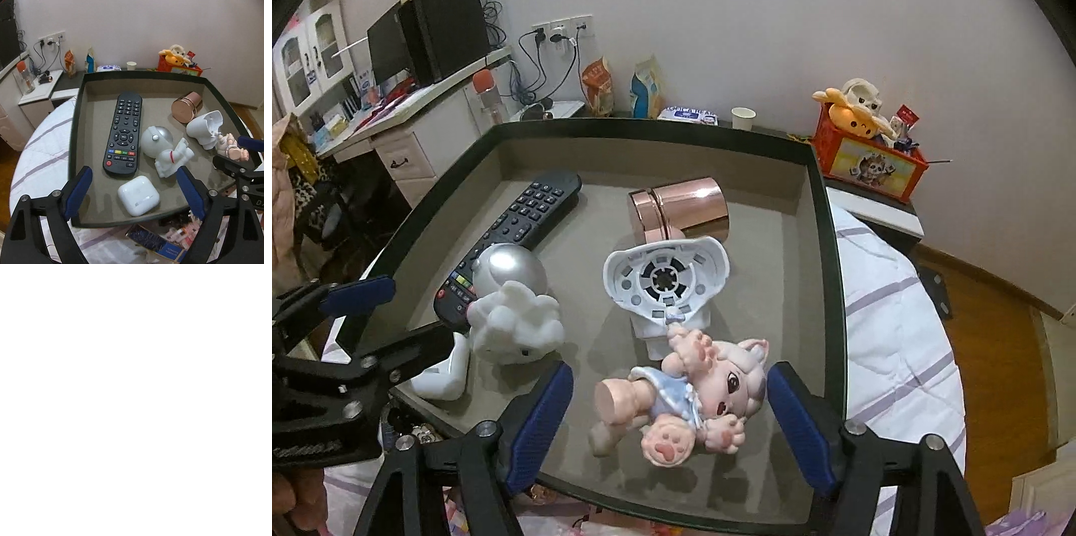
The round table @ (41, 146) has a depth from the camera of 6.7 inches.
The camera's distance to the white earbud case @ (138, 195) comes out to 5.0 inches.
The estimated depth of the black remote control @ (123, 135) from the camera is 7.0 inches.
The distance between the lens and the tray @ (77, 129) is 6.0 inches.
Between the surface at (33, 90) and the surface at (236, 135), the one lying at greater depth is the surface at (33, 90).
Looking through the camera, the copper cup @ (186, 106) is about 7.7 inches away.
